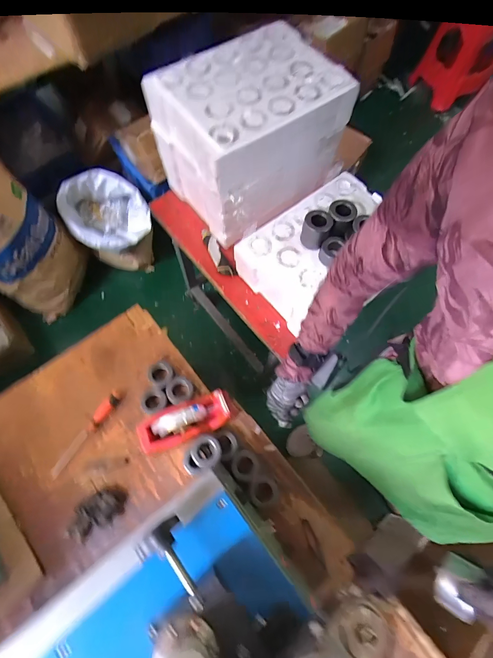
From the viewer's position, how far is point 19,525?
26.11 inches

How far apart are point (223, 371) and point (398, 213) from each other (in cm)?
116.4

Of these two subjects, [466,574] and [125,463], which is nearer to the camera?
[466,574]

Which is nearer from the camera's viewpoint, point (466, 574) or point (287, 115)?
point (466, 574)

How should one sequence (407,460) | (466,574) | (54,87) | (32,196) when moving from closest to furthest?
(466,574), (407,460), (32,196), (54,87)

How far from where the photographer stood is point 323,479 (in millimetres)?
1238

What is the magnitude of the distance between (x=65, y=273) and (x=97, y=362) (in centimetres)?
85.1

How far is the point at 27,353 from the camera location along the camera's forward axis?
1323 mm

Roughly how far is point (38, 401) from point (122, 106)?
4.029 feet

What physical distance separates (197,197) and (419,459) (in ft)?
2.379

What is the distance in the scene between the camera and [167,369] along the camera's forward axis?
731 millimetres

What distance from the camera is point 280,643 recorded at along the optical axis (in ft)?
1.392

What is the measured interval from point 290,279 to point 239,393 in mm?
748

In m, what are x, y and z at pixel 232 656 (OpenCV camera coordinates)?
(-0.016, 0.393, 0.374)

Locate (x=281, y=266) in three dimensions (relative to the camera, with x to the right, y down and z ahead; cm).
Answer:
(8.0, -14.4, 71.6)

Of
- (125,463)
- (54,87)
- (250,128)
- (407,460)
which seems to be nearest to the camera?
(407,460)

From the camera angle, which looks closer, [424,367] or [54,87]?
[424,367]

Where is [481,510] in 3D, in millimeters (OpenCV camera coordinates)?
(309, 239, 410)

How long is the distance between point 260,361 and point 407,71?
2088 mm

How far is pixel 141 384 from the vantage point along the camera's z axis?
763 mm

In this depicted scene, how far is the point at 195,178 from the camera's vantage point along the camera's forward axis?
28.31 inches

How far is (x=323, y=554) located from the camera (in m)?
0.624

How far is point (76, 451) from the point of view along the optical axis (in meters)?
0.684
